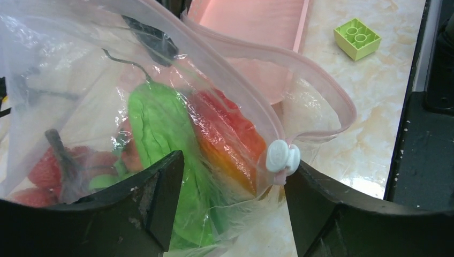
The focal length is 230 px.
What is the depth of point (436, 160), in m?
0.215
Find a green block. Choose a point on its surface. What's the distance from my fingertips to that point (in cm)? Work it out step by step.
Where the fingertips would meet: at (230, 158), depth ≈ 14.9 cm
Green block: at (358, 40), depth ≈ 28.8 cm
Ahead = object depth − fingertip depth = 28.8 − 14.9 = 13.9 cm
Right of the fingertips ≈ 16.1 cm
Down from the fingertips ≈ -13.0 cm
Total distance = √(ahead² + right² + down²) = √(13.9² + 16.1² + (-13.0)²) = 24.9 cm
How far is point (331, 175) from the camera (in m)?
0.239
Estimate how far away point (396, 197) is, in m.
0.211
